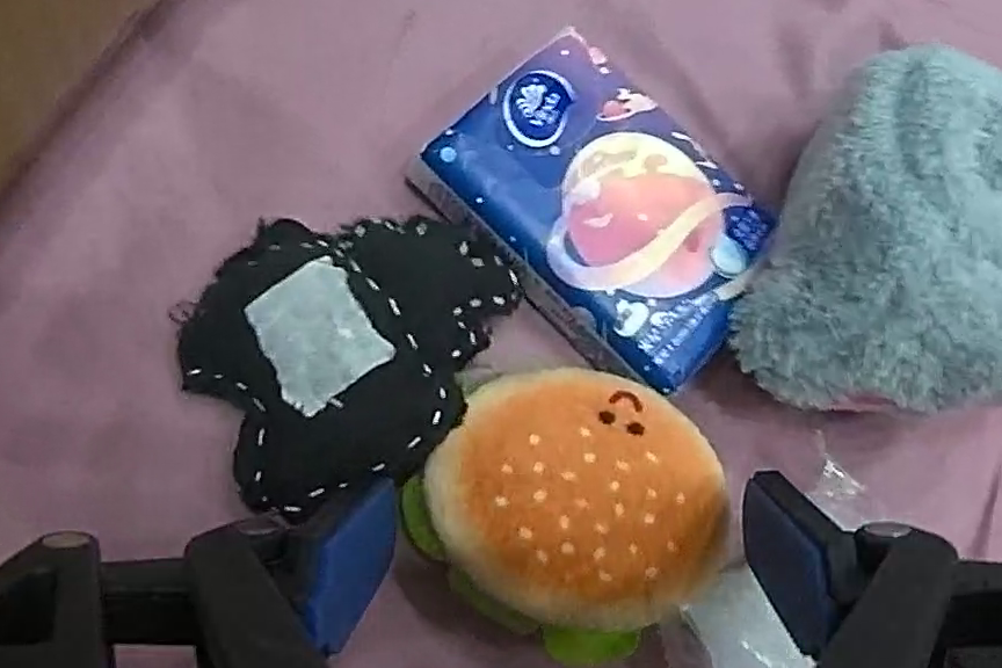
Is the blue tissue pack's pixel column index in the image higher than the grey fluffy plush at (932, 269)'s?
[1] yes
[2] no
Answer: 2
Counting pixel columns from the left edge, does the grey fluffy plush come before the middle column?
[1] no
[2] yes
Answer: 1
